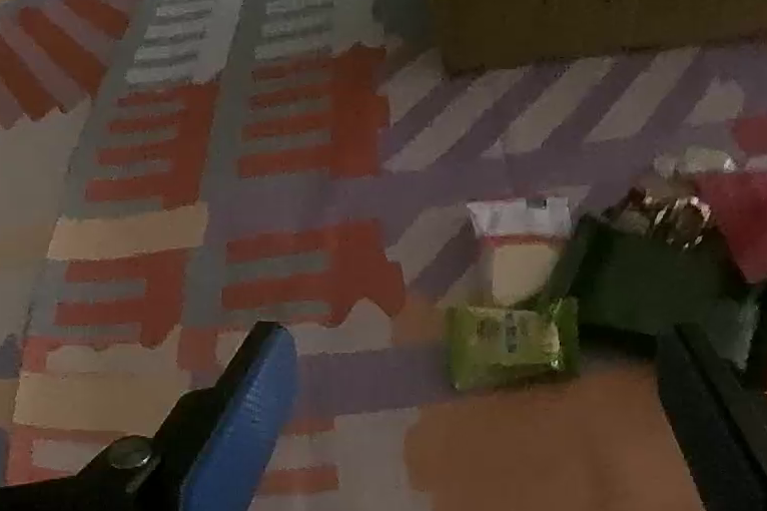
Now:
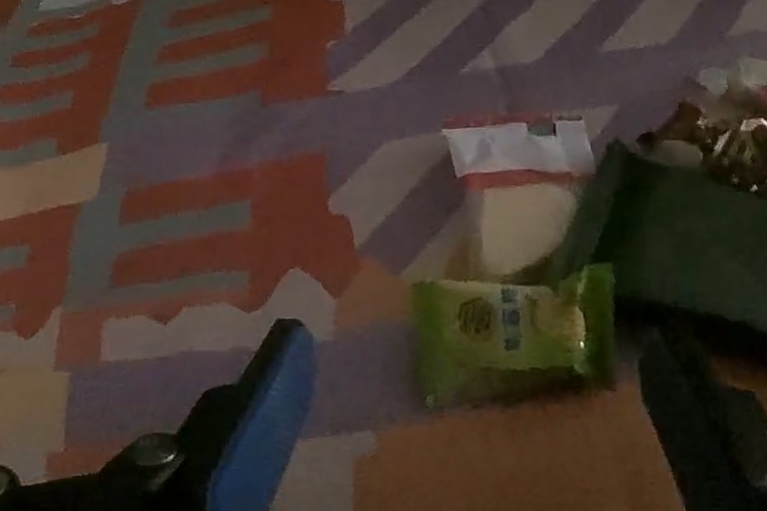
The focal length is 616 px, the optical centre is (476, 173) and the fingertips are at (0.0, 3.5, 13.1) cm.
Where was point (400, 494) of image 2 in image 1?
[436, 451]
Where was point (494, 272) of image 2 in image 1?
[501, 302]
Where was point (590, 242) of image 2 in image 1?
[566, 284]
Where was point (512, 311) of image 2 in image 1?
[512, 327]
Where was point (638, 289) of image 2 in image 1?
[598, 315]
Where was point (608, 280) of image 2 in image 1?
[574, 308]
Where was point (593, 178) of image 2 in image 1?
[570, 241]
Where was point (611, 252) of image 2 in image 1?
[579, 290]
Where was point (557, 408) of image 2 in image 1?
[542, 393]
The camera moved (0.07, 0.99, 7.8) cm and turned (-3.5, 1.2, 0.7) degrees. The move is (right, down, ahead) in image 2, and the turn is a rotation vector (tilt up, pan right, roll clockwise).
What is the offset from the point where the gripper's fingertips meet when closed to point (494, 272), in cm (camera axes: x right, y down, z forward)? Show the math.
Same point in image 1: (501, 302)
Lens distortion: small
Corrected for the turn = (501, 302) rotated by (3.5, -1.2, -0.7) degrees = (489, 263)
Shift in y = 263 - 272 = -9 px, too small to triangulate
Depth: about 15.6 cm
Right of the camera = (x - centre x) * depth / focal length = (494 - 476) * 15.6 / 616 = 0.5 cm
Down from the camera = (y - centre y) * depth / focal length = (272 - 173) * 15.6 / 616 = 2.5 cm
From the fingertips = (right, down, depth) - fingertips = (0.5, 2.5, 15.6) - (0.0, 3.5, 13.1) = (0.5, -1.0, 2.5) cm
Is that point where the fingertips would close? no
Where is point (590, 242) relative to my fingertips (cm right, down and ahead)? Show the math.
Same point in image 1: (566, 284)
Lens distortion: small
Corrected for the turn = (566, 284) rotated by (3.5, -1.2, -0.7) degrees = (553, 244)
Shift in x = 553 - 590 = -37 px
Pixels from centre = 553 - 476 = 77 px
Depth = (focal length * move right - pixels from centre * move ahead) / shift = (616 * 0.07 - 77 * 7.8) / (-37) = (43.12 - 600.6) / (-37) = -557.48 / (-37) = 15.1 cm
Right of the camera = (x - centre x) * depth / focal length = (590 - 476) * 15.1 / 616 = 2.8 cm
Down from the camera = (y - centre y) * depth / focal length = (242 - 173) * 15.1 / 616 = 1.7 cm
From the fingertips = (right, down, depth) - fingertips = (2.8, 1.7, 15.1) - (0.0, 3.5, 13.1) = (2.8, -1.8, 2.0) cm
Is that point where the fingertips would close? no
